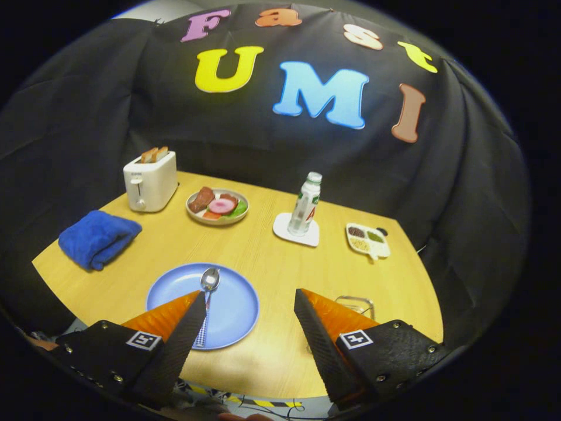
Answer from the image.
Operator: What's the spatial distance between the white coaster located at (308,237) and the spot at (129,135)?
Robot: 1207 mm
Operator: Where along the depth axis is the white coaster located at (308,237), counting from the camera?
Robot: 552 mm
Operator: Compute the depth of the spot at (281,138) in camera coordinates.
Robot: 742 mm
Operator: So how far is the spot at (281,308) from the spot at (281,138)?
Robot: 692 mm
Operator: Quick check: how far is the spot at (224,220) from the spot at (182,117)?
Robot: 673 mm
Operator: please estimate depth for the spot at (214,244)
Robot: 456 mm
